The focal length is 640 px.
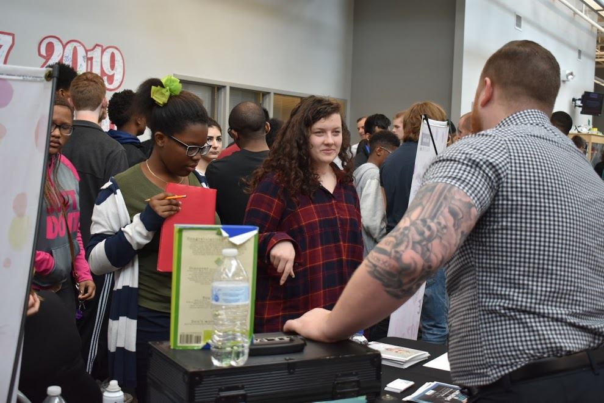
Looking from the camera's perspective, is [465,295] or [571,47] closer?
[465,295]

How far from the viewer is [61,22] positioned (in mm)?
5555

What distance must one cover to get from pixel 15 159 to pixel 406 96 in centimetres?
859

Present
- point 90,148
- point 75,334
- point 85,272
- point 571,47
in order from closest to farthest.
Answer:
point 75,334
point 85,272
point 90,148
point 571,47

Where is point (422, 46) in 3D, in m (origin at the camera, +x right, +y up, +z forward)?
(1.75, 2.24, 9.32)

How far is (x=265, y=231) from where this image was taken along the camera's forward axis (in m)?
2.24

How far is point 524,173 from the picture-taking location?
1.21 meters

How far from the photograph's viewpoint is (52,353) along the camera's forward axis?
1.74 m

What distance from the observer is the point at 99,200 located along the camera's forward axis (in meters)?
2.14

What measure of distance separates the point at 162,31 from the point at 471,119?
18.3 feet

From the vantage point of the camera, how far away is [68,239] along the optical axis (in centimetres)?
251

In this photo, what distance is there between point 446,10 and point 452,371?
8566mm

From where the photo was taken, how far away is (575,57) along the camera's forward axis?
14.6 metres

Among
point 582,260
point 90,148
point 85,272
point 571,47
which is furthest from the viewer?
point 571,47

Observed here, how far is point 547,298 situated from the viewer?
121 cm

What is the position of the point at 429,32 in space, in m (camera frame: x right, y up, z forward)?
(1.84, 2.43, 9.25)

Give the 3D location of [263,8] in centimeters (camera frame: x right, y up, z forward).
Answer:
(-46, 234, 782)

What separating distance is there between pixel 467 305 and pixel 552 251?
0.19 meters

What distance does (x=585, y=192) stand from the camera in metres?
1.29

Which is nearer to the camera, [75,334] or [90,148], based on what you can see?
[75,334]

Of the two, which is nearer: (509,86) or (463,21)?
(509,86)

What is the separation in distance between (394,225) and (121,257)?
2245 millimetres

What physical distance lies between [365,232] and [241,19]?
4.40m
